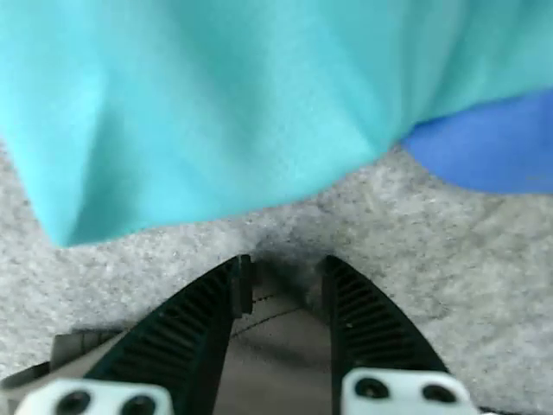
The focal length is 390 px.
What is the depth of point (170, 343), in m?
0.09
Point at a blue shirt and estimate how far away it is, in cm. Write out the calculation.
Position in the image: (484, 147)
Endpoints: (477, 106), (477, 189)
Size in pixels = 189 - 106 = 83 px
True size ≈ 2.2 cm
Distance from the camera = focal length × true size / size in pixels = 390 × 2.2 / 83 = 10.3 cm
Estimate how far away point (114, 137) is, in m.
0.10
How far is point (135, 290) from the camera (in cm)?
15.9
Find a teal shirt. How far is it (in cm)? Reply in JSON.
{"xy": [215, 104], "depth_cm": 9.4}
